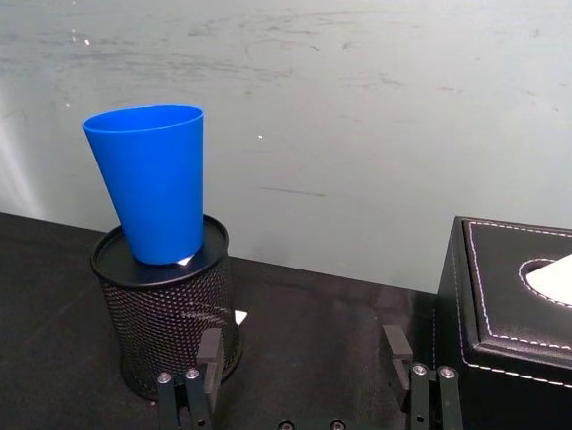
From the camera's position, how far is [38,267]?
0.389m

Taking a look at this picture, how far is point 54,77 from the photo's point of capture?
0.717 m

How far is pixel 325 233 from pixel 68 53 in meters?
0.558

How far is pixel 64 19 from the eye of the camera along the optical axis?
2.138 feet

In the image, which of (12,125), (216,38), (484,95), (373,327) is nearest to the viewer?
(373,327)

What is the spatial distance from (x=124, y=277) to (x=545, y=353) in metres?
0.207

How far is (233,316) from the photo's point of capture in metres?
0.270

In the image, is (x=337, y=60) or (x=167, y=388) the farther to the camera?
(x=337, y=60)

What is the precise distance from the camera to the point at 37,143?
2.679 feet

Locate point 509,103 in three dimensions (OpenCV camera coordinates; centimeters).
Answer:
(27.6, -13.8, 48.6)

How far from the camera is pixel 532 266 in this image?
228 millimetres

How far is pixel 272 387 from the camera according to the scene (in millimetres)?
265

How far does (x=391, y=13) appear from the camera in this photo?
484mm

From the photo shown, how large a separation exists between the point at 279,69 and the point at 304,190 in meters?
0.193

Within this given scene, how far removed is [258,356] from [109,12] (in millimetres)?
605

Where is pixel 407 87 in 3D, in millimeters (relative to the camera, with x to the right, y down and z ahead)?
(160, -168, 517)

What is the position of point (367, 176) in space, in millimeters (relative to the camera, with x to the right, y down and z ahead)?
(123, -58, 594)

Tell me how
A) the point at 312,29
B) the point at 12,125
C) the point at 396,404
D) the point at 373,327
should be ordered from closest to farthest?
the point at 396,404 < the point at 373,327 < the point at 312,29 < the point at 12,125

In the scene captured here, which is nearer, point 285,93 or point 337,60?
point 337,60

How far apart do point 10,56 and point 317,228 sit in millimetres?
678

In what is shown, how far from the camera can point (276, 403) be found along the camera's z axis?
0.833ft

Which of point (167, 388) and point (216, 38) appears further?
point (216, 38)

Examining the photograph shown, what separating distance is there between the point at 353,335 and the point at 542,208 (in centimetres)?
38.5
